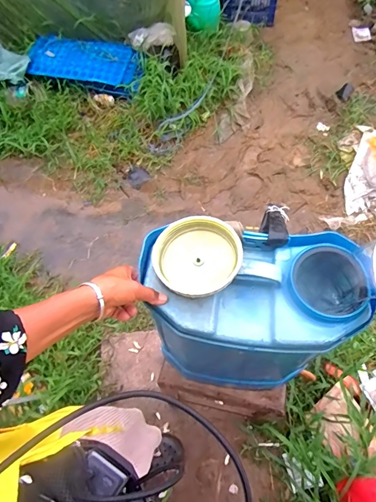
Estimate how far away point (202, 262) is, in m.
0.590
